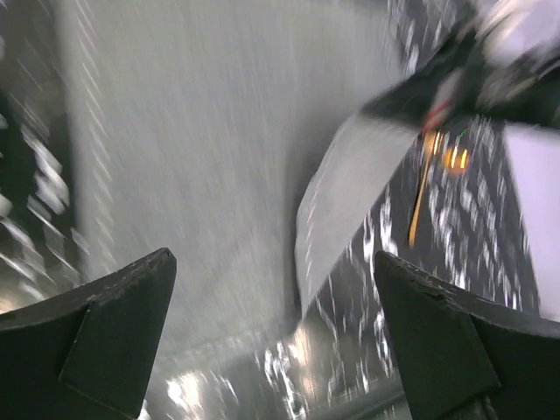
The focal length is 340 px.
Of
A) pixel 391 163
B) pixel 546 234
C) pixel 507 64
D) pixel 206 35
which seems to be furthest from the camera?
pixel 546 234

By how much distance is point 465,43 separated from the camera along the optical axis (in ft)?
0.96

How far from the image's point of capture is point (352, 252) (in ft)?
1.55

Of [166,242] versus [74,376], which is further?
[166,242]

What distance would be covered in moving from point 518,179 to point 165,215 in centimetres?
72.4

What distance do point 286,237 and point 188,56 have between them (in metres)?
0.24

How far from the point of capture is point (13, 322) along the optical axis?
0.07m

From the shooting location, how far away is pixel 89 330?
0.08 meters

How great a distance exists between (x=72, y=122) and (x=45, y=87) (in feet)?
0.13

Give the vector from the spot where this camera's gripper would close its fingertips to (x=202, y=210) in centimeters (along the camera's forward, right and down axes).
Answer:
(23.0, -8.5, -2.2)

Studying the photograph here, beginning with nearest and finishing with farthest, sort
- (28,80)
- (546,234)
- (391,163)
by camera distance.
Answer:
(28,80) < (391,163) < (546,234)

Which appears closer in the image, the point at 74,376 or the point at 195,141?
the point at 74,376

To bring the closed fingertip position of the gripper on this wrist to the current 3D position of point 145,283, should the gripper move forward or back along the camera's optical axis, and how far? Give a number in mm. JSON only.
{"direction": "back", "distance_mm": 37}

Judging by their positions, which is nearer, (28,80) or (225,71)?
(28,80)

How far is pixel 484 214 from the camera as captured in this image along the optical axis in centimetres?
63.8

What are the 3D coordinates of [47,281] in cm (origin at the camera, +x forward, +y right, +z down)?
(30.2, -20.9, 6.1)

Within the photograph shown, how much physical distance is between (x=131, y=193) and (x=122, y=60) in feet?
0.47

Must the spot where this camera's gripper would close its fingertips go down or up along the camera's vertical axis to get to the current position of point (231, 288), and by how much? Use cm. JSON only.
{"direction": "down", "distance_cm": 6.5}

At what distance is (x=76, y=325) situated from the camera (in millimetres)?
74

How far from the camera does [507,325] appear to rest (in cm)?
7.0

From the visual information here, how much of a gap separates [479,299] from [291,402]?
369 millimetres

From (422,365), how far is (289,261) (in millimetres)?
323

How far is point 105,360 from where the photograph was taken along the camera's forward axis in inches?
3.40

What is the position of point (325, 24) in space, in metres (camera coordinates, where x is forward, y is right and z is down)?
(0.512, 0.067, -0.286)

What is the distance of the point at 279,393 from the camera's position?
15.46 inches

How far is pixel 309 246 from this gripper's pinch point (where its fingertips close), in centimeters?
25.8

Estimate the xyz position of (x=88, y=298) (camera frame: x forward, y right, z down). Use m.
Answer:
(0.086, -0.049, 0.022)
